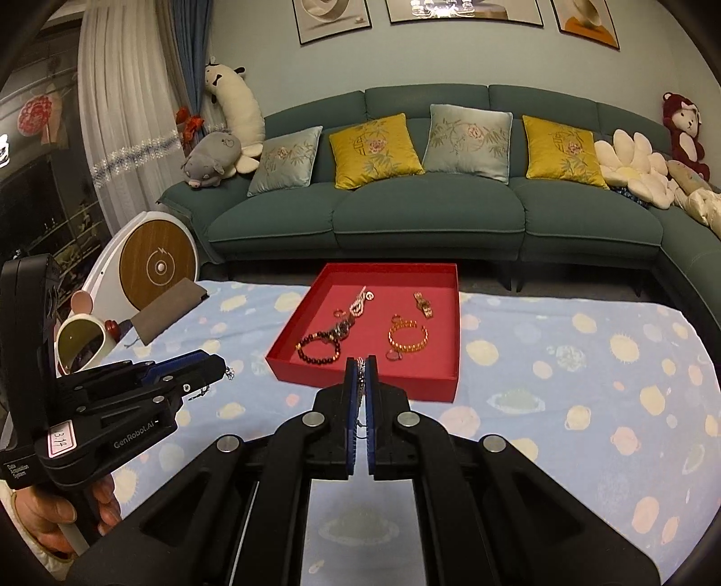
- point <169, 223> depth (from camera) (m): 1.061
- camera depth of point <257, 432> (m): 0.298
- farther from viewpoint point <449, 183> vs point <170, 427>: point <449, 183>
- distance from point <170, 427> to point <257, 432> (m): 0.232
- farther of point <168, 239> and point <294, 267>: point <294, 267>
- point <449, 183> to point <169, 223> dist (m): 1.264
